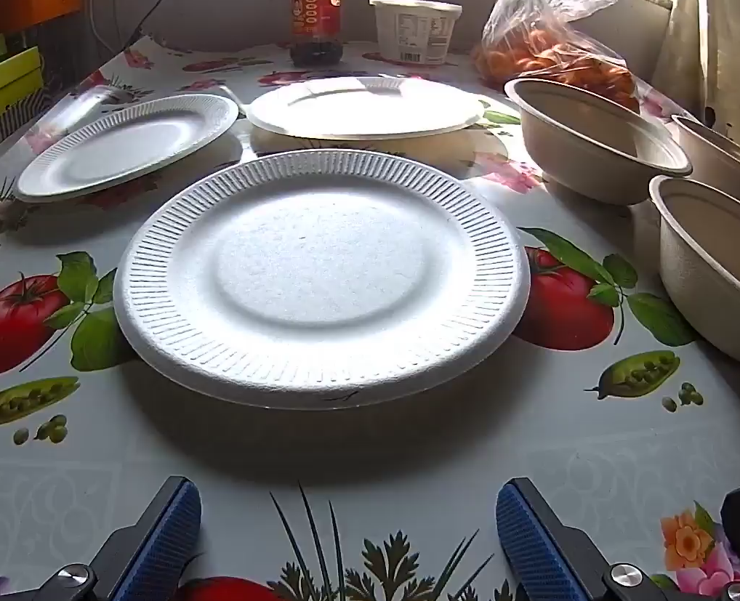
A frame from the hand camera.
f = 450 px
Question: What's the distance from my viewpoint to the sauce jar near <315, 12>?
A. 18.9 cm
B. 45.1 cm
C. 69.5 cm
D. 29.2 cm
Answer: B.

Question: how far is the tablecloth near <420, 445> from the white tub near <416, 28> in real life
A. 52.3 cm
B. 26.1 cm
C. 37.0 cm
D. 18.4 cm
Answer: A.

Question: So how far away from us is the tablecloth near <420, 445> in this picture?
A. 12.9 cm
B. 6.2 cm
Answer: A.

